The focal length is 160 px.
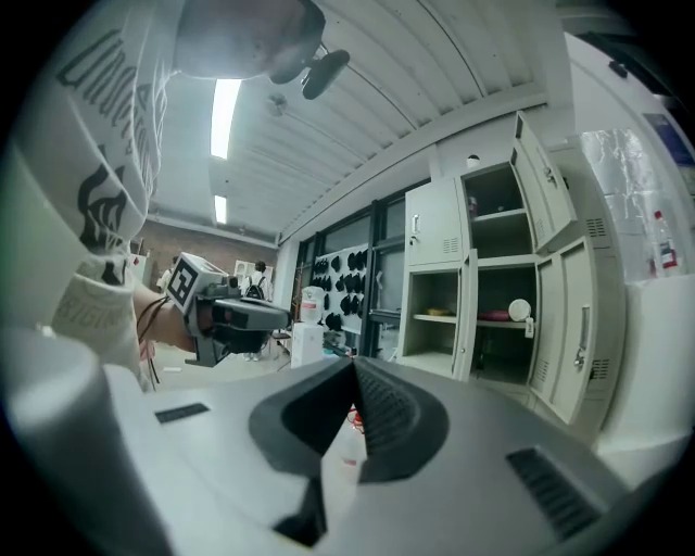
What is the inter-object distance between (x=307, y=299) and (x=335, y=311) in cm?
75.5

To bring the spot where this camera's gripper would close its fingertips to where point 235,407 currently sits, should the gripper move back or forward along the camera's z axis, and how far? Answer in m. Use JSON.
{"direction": "back", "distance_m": 0.068}

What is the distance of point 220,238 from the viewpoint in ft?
12.35

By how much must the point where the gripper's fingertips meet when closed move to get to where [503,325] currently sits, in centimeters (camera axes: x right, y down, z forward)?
(56.7, 12.5, 36.5)

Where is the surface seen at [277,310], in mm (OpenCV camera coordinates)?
(-103, 44, 210)

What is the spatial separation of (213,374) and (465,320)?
2.94 metres

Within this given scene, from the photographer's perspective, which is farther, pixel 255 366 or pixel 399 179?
pixel 255 366

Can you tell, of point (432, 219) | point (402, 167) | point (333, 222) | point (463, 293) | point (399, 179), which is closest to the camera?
point (463, 293)

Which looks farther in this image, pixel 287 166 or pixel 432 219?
pixel 287 166

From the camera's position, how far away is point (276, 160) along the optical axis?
1784 mm

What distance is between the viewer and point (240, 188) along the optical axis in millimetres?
2358

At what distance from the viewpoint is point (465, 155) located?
985 millimetres

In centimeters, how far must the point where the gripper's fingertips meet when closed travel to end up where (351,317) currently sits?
221.4

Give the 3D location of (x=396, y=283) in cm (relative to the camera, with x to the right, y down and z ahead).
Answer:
(47.9, 6.9, 175.5)

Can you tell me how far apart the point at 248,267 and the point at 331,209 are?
3.10 meters

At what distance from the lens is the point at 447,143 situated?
1108 millimetres

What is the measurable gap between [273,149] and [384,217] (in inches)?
67.05

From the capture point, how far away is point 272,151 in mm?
1636

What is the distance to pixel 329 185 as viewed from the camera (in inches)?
90.92

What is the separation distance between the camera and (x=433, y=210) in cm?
72.0

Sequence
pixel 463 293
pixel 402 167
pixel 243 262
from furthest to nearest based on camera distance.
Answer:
pixel 243 262, pixel 402 167, pixel 463 293

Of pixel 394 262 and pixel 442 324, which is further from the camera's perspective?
pixel 394 262

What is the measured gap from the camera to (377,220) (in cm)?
208.4

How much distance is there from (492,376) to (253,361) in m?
3.18

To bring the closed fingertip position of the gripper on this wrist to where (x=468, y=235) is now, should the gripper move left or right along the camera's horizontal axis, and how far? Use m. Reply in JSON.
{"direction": "right", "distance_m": 0.479}

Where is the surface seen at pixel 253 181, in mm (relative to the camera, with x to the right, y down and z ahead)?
(-1620, -1561, 2208)

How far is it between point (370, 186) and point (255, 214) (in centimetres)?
289.8
